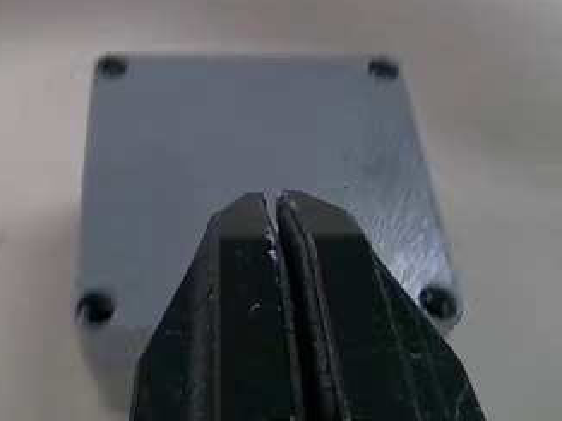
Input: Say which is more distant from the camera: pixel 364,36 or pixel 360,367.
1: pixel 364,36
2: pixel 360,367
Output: 1
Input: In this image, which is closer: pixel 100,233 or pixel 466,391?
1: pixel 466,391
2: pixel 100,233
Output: 1
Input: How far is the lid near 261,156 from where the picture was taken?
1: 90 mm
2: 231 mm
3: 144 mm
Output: 3
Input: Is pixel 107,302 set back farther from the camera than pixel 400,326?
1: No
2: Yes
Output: 2
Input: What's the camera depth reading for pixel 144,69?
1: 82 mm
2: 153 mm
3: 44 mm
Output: 2
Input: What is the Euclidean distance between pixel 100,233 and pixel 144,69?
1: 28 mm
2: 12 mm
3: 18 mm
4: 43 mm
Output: 4
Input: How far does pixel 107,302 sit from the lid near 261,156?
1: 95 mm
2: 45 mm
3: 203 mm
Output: 2
